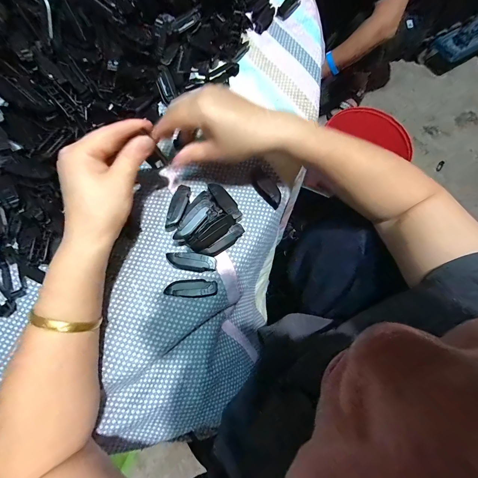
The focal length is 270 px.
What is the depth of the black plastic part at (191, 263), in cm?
29.4
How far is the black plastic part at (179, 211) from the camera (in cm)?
30.5
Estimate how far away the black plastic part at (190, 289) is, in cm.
28.6
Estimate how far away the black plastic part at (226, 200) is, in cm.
31.5
